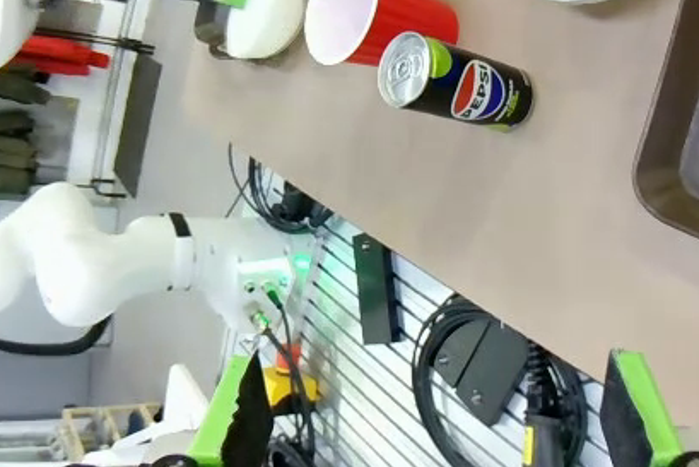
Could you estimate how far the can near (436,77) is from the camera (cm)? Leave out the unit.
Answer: 39.4
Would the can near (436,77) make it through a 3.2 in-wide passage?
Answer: yes
